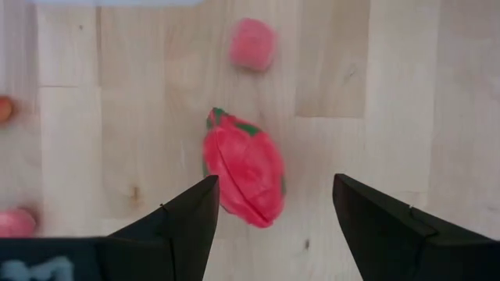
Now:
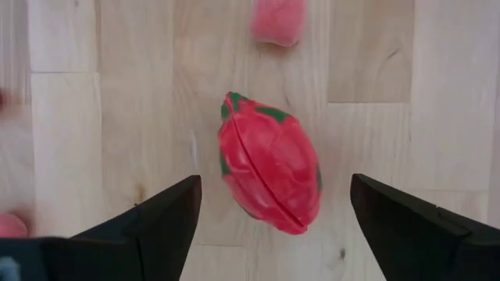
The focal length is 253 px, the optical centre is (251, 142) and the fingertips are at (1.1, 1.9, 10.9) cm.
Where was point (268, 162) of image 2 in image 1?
[240, 168]
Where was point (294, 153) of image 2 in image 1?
[262, 161]
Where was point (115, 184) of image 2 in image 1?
[113, 184]
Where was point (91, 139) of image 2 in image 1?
[92, 145]
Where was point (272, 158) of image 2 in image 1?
[244, 165]
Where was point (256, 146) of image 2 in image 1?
[232, 155]
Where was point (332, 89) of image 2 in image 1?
[298, 105]
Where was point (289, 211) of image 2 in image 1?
[256, 208]
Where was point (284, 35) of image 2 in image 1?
[258, 61]
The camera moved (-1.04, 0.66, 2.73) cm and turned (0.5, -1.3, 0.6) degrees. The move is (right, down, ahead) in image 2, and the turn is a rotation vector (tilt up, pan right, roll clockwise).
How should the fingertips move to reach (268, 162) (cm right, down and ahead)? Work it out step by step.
Same point in image 1: (240, 168)
Lens distortion: small
With the camera's turn undone = (240, 168) rotated by (-0.5, 1.3, -0.6) degrees = (246, 170)
Shift in x = 246 − 268 = -22 px
Pixels from centre = 246 − 251 = -5 px
Depth = (focal length × move right − pixels from centre × move ahead) / shift = (253 × (-1.04) − (-5) × 2.73) / (-22) = (-263.12 − (-13.65)) / (-22) = -249.47 / (-22) = 11.3 cm
Right of the camera = (x − centre x) × depth / focal length = (268 − 251) × 11.3 / 253 = 0.8 cm
Down from the camera = (y − centre y) × depth / focal length = (162 − 142) × 11.3 / 253 = 0.9 cm
Offset = (right, down, depth) − fingertips = (0.8, 0.9, 11.3) − (1.1, 1.9, 10.9) = (-0.3, -1.0, 0.4) cm
Between the fingers? maybe
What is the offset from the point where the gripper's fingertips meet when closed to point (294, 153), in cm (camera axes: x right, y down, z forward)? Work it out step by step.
Same point in image 1: (262, 161)
Lens distortion: small
With the camera's turn undone = (262, 161) rotated by (-0.5, 1.3, -0.6) degrees = (268, 163)
Shift in x = 268 − 294 = -26 px
Pixels from centre = 268 − 251 = 17 px
Depth = (focal length × move right − pixels from centre × move ahead) / shift = (253 × (-1.04) − 17 × 2.73) / (-26) = (-263.12 − 46.41) / (-26) = -309.53 / (-26) = 11.9 cm
Right of the camera = (x − centre x) × depth / focal length = (294 − 251) × 11.9 / 253 = 2.0 cm
Down from the camera = (y − centre y) × depth / focal length = (153 − 142) × 11.9 / 253 = 0.5 cm
Offset = (right, down, depth) − fingertips = (2.0, 0.5, 11.9) − (1.1, 1.9, 10.9) = (0.9, -1.4, 1.0) cm
Between the fingers? maybe
